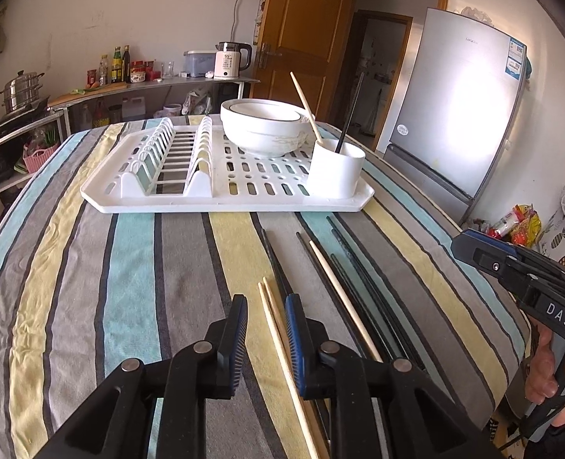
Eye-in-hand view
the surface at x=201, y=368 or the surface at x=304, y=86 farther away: the surface at x=304, y=86
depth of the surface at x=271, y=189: 0.30 m
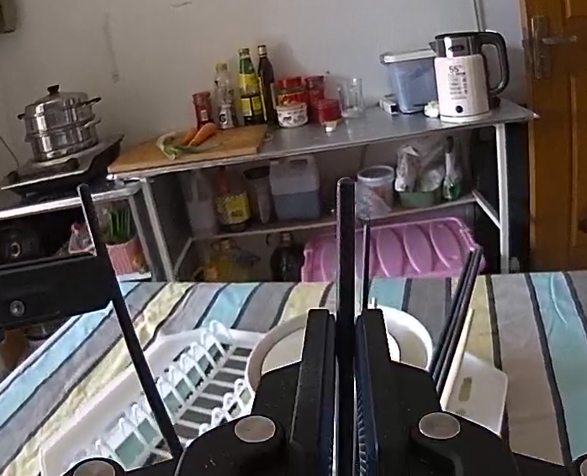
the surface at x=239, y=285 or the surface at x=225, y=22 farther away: the surface at x=225, y=22
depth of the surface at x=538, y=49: 1.29 m
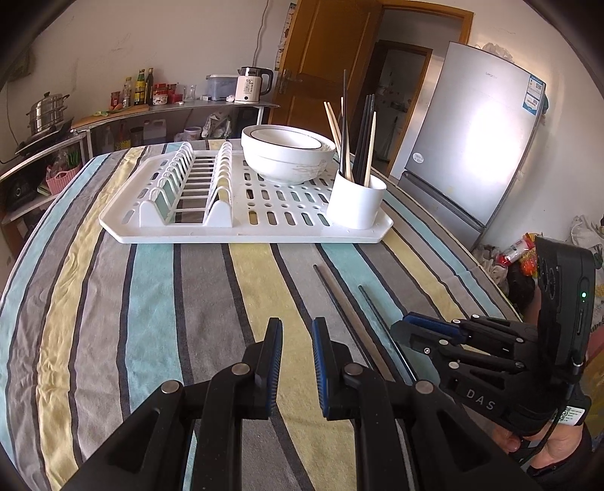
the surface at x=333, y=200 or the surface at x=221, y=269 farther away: the surface at x=333, y=200
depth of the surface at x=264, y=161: 0.31 m
